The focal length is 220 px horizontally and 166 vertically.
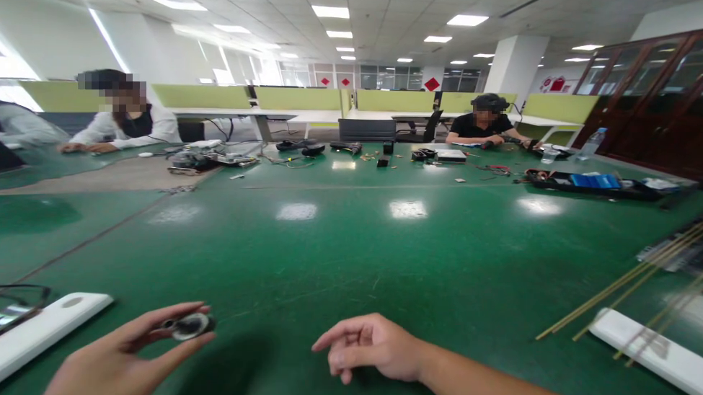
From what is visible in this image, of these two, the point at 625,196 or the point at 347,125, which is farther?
the point at 347,125

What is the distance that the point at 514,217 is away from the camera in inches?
24.40

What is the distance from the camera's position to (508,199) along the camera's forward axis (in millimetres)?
721

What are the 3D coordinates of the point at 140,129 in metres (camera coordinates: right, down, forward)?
(-1.359, -0.595, 1.678)

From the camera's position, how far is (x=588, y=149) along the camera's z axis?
1093mm

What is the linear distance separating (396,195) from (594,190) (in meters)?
0.774

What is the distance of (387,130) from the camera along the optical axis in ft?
5.863

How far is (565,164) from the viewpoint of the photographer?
1.075 meters

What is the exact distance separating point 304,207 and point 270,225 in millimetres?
126

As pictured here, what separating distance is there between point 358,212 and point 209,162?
80.9 cm

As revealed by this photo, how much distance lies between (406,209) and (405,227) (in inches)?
4.04

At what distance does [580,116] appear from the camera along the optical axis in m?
2.472

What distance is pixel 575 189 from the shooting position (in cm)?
74.6

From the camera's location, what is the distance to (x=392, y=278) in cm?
45.3

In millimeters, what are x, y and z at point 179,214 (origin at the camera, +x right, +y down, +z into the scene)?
(-504, 65, 761)

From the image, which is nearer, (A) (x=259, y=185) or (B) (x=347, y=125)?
(A) (x=259, y=185)

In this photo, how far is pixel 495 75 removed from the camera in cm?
477.7

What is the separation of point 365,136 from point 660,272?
5.654 feet

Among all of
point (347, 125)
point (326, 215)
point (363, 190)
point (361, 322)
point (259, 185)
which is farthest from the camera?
point (347, 125)

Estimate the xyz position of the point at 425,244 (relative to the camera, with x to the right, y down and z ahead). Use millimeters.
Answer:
(186, 155, 542)

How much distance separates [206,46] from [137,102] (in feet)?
25.105

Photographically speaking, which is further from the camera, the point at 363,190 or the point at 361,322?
the point at 363,190

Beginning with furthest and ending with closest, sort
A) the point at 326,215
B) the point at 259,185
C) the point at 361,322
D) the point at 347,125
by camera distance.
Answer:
1. the point at 347,125
2. the point at 259,185
3. the point at 326,215
4. the point at 361,322
